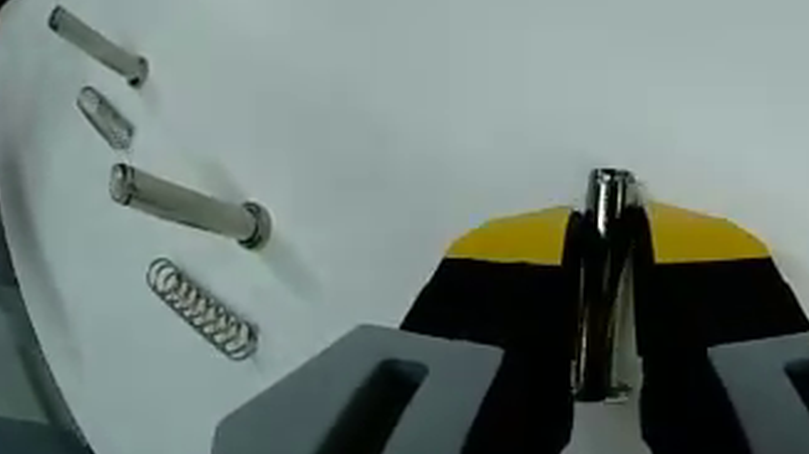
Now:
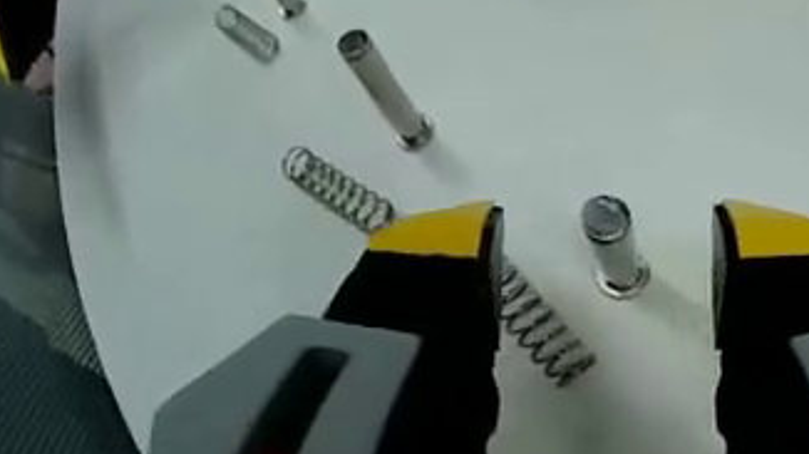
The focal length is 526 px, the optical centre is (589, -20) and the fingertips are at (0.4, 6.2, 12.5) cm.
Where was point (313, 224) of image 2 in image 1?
[192, 344]
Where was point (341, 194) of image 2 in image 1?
[203, 312]
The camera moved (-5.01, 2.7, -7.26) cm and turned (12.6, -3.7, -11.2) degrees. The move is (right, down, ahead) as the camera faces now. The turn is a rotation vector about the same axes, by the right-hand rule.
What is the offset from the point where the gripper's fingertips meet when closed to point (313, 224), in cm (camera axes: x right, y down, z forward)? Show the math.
Same point in image 1: (192, 344)
Lens distortion: too large to triangulate
Depth by eye ≈ 16.6 cm
Right of the camera ≈ -10.6 cm
Down from the camera ≈ 9.4 cm
From the fingertips = (right, down, depth) − fingertips = (-10.6, 9.4, 16.6) − (0.4, 6.2, 12.5) = (-11.0, 3.2, 4.1) cm
Between the fingers? no
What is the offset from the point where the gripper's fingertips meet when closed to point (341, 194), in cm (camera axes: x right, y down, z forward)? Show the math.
Same point in image 1: (203, 312)
Lens distortion: too large to triangulate
Depth by eye ≈ 17.1 cm
Right of the camera ≈ -9.4 cm
Down from the camera ≈ 8.1 cm
From the fingertips = (right, down, depth) − fingertips = (-9.4, 8.1, 17.1) − (0.4, 6.2, 12.5) = (-9.8, 1.9, 4.6) cm
Between the fingers? no
